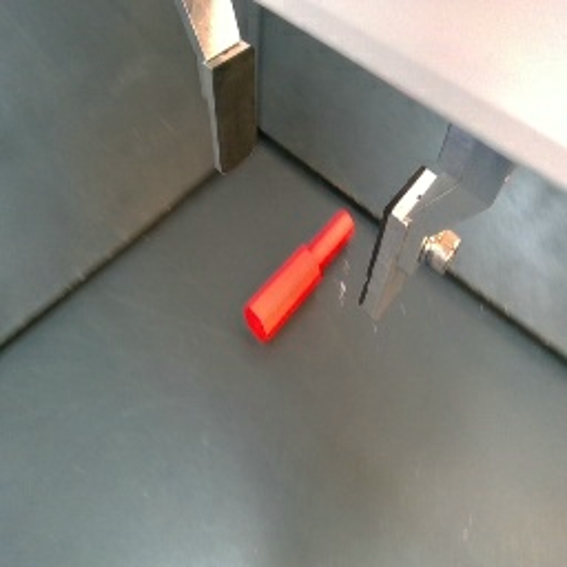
**The point at (492, 160) is how far from the camera?
A: 8.7 centimetres
B: 2.4 centimetres
C: 4.5 centimetres
D: 1.2 centimetres**
A

**Has the point at (452, 426) got more than 30 centimetres of space between it and the camera?
A: No
B: Yes**
A

**How far away does the point at (264, 100) sit from the point where this was shot?
A: 54.9 centimetres
B: 91.5 centimetres
C: 33.0 centimetres
D: 152.4 centimetres**
C

